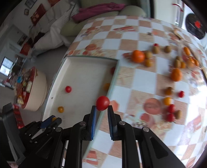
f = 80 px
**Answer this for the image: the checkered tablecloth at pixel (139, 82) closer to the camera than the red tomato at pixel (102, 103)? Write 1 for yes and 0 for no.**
0

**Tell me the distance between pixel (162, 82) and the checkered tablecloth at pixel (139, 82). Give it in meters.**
0.070 meters

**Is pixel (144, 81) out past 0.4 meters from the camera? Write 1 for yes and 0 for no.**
0

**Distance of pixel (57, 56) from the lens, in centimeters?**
135.0 centimeters

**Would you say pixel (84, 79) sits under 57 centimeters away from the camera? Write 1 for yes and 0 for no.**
1

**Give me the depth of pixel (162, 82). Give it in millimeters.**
169 millimeters

